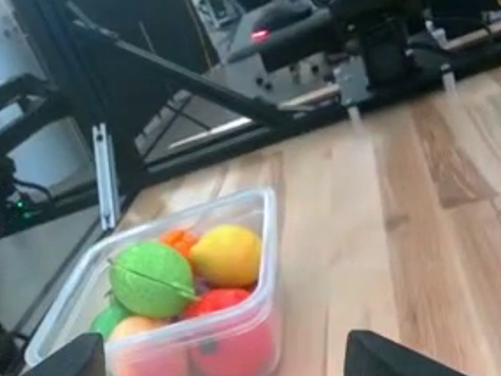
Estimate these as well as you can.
Query: The light green fruit at (153, 277) — how wide is it in reality? Measure in inches. No need to be exact. Number only.
Result: 2
Query: Determine the distance from the light green fruit at (153, 277) to the yellow lemon at (226, 252). Measure in inches. No need to be exact. Number only.
Result: 2
